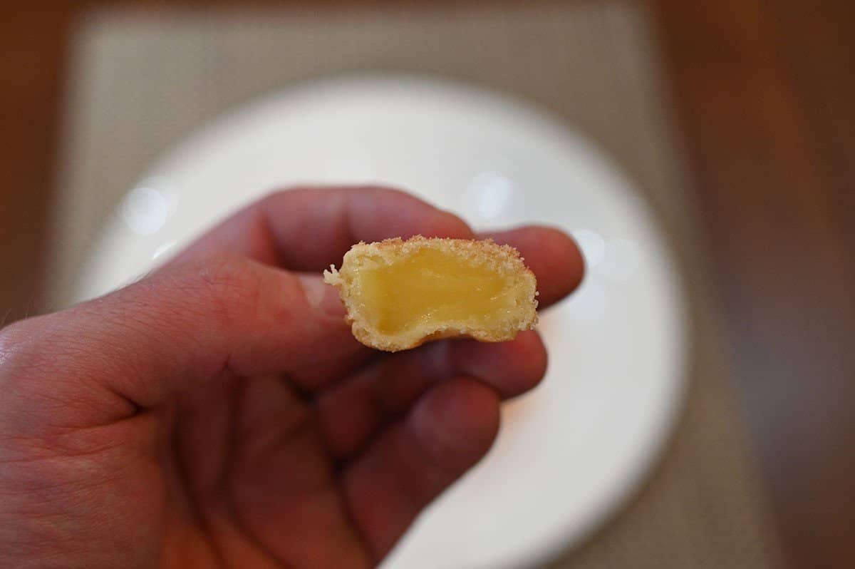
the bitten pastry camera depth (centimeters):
17.6
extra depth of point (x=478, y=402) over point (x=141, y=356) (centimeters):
4.3
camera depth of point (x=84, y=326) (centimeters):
17.0
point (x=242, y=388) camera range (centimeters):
23.6
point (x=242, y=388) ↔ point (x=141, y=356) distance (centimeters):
6.6
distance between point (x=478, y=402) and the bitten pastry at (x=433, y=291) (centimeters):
4.9
